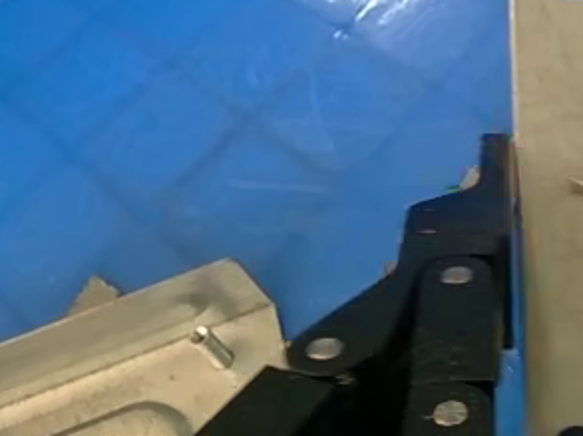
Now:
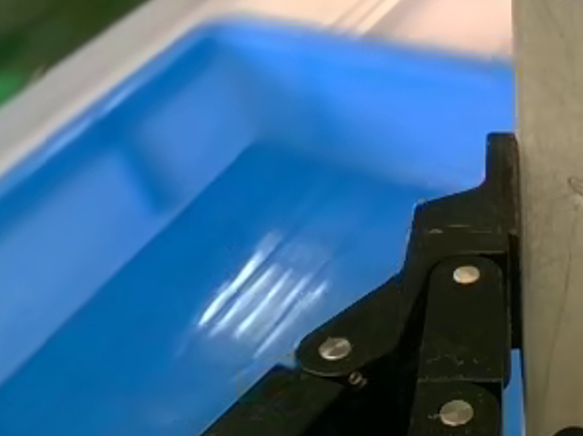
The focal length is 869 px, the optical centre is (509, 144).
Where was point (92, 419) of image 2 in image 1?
[134, 75]
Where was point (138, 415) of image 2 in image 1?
[200, 80]
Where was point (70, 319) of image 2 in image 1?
out of view
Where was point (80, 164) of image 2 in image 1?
out of view
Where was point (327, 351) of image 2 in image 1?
on the gripper
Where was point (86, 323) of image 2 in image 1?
out of view
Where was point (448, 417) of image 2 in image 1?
on the gripper
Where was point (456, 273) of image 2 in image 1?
on the gripper
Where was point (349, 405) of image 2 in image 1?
on the gripper
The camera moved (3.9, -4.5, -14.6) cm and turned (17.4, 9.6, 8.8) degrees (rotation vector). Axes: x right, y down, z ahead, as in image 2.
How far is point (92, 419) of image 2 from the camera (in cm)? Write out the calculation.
Same point in image 1: (134, 75)
Lens distortion: small
Corrected for the turn = (134, 75) rotated by (-17.4, -9.6, -8.8) degrees = (-57, 428)
Shift in x = -57 - 92 = -149 px
Pixels from centre = -57 - 509 = -566 px
Depth = (focal length * move right - pixels from centre * move ahead) / shift = (869 * 3.9 - (-566) * (-14.6)) / (-149) = (3389.1 - 8263.6) / (-149) = -4874.5 / (-149) = 32.7 cm
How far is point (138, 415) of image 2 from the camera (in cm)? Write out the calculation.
Same point in image 1: (200, 80)
Lens distortion: small
Corrected for the turn = (200, 80) rotated by (-17.4, -9.6, -8.8) degrees = (24, 420)
Shift in x = 24 - 138 = -114 px
Pixels from centre = 24 - 509 = -485 px
Depth = (focal length * move right - pixels from centre * move ahead) / shift = (869 * 3.9 - (-485) * (-14.6)) / (-114) = (3389.1 - 7081) / (-114) = -3691.9 / (-114) = 32.4 cm
